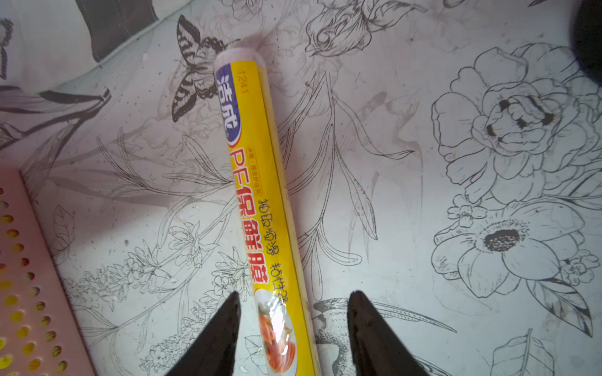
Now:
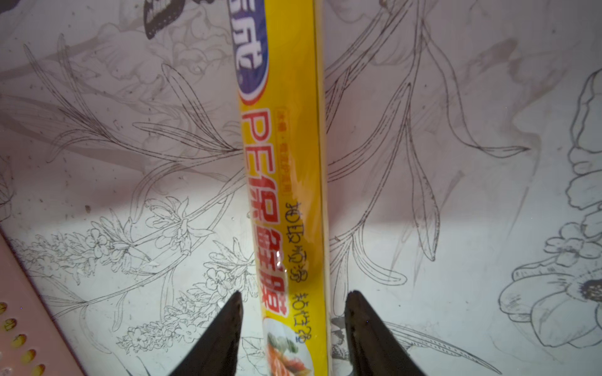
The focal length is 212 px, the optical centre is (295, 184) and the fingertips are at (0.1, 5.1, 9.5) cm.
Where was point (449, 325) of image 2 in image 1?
[403, 293]
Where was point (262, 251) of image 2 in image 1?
[248, 237]
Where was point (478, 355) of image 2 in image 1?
[433, 317]
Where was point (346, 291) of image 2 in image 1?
[320, 277]
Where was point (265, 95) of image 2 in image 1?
[240, 140]
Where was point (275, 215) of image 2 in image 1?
[252, 209]
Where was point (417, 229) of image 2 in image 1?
[359, 217]
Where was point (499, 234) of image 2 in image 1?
[415, 211]
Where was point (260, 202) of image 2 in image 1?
[243, 203]
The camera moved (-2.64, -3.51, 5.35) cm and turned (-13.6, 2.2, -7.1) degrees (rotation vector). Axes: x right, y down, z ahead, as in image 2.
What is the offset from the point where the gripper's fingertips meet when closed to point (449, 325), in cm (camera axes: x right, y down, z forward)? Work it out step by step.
Same point in image 1: (403, 293)
Lens distortion: small
Without the rotation = (403, 293) rotated by (13.6, -2.2, 7.1) degrees = (374, 245)
Shift in y = 245 − 325 = -80 px
Pixels from centre = 245 − 184 = 61 px
Depth = (focal length × move down − pixels from centre × move ahead) / shift = (212 × (-3.51) − 61 × 5.35) / (-80) = (-744.12 − 326.35) / (-80) = -1070.47 / (-80) = 13.4 cm
Right of the camera ≈ 9.8 cm
Down from the camera ≈ 8.4 cm
Offset = (right, down, depth) − fingertips = (9.8, 8.4, 13.4) − (0.1, 5.1, 9.5) = (9.7, 3.3, 3.9) cm
Would the fingertips close on that exact spot? no
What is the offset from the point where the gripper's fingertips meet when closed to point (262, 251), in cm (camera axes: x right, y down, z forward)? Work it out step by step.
Same point in image 1: (248, 237)
Lens distortion: small
Without the rotation = (248, 237) rotated by (13.6, -2.2, 7.1) degrees = (238, 179)
Shift in y = 179 − 251 = -72 px
Pixels from centre = 179 − 184 = -5 px
Depth = (focal length × move down − pixels from centre × move ahead) / shift = (212 × (-3.51) − (-5) × 5.35) / (-72) = (-744.12 − (-26.75)) / (-72) = -717.37 / (-72) = 10.0 cm
Right of the camera ≈ -1.6 cm
Down from the camera ≈ 2.9 cm
Offset = (right, down, depth) − fingertips = (-1.6, 2.9, 10.0) − (0.1, 5.1, 9.5) = (-1.7, -2.2, 0.5) cm
Would the fingertips close on that exact spot? maybe
